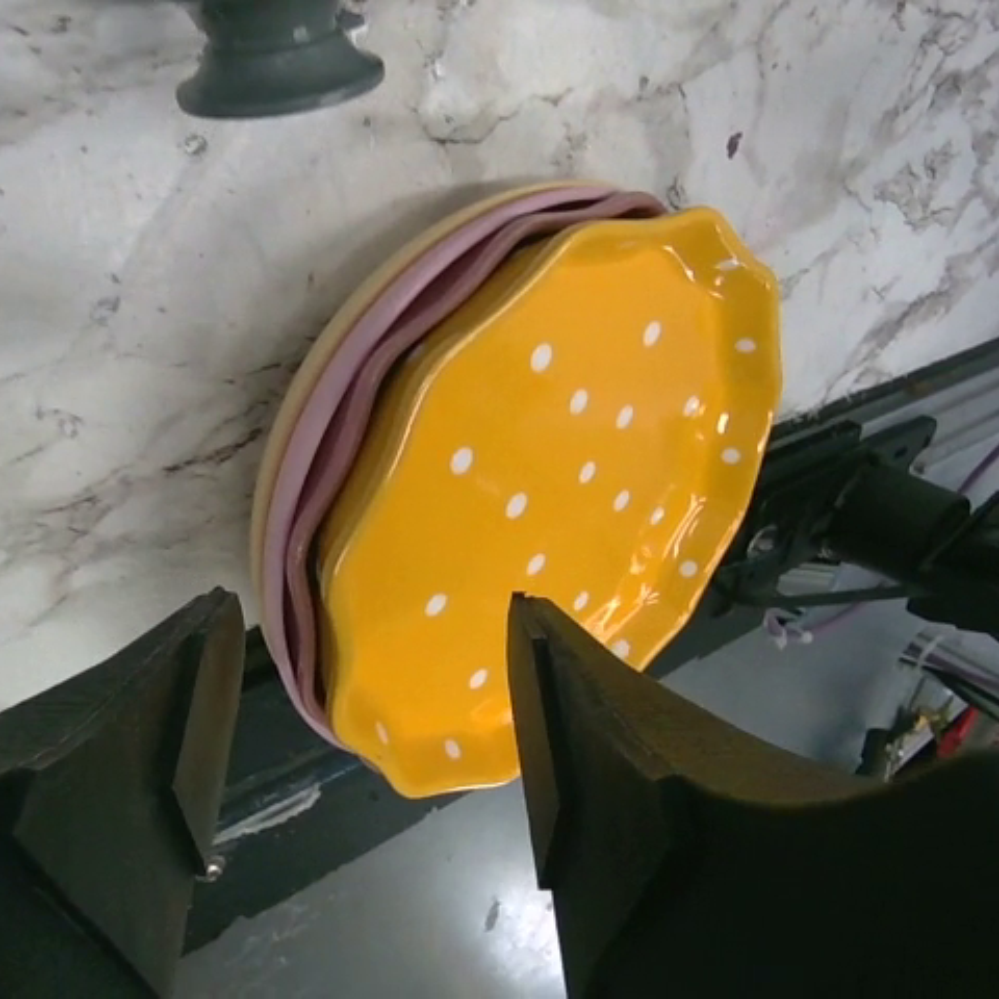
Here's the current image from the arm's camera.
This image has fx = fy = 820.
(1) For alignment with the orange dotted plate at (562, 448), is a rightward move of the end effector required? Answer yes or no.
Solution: yes
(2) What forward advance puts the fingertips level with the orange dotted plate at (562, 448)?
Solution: 92 mm
